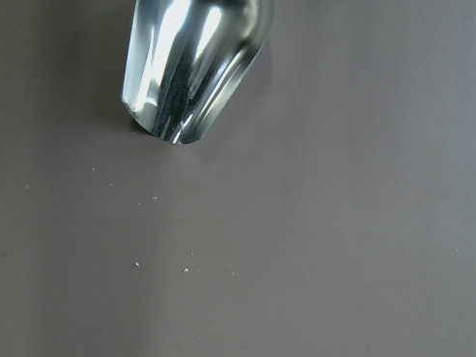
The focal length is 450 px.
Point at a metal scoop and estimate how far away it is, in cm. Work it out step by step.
Position in the image: (193, 48)
Edges: (127, 57), (244, 75)
Apparent span = √((244 - 127)² + (75 - 57)²) = 118 px
Real span ≈ 8.6 cm
Distance from the camera = focal length × real span / apparent span = 450 × 8.6 / 118 = 32.8 cm
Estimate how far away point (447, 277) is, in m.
0.369
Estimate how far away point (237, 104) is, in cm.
35.9
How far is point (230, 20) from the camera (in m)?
0.332
